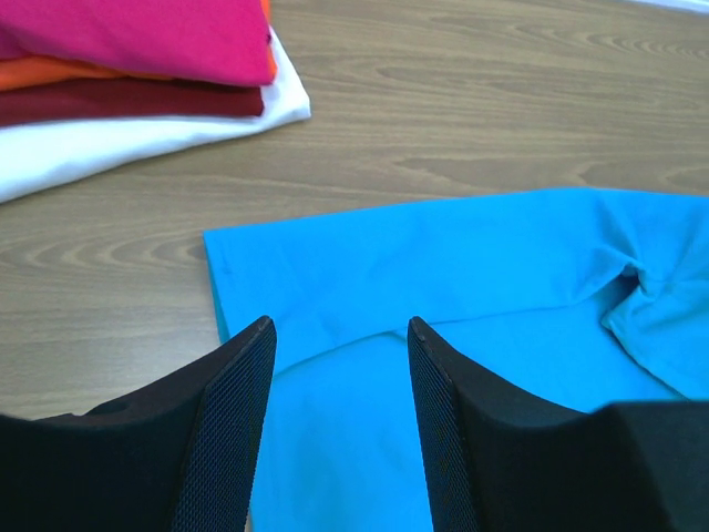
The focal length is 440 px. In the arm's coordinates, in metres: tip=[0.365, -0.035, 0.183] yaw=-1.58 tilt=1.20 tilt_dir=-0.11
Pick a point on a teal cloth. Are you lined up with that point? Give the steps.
Teal cloth: pixel (572, 290)
Spot straight below the gripper: (290, 368)
Gap right in the picture ~ 0.238 m
Gap up in the picture ~ 0.070 m
Picture right, in the arm's axes = (cos(yaw), sin(yaw)) = (cos(-1.58), sin(-1.58)) = (-0.009, -1.000)
Picture up, in the arm's axes = (-sin(yaw), cos(yaw)) = (1.000, -0.009)
Move = gap right * picture right + gap up * picture up = 0.238 * (-0.009, -1.000) + 0.070 * (1.000, -0.009) = (0.068, -0.239) m
Target = tip + move = (0.365, -0.035) + (0.068, -0.239) = (0.433, -0.274) m
Length of the move = sqrt(0.068**2 + (-0.239)**2) = 0.248 m
Lined up (within 0.02 m)? 0.248 >= 0.02, so no
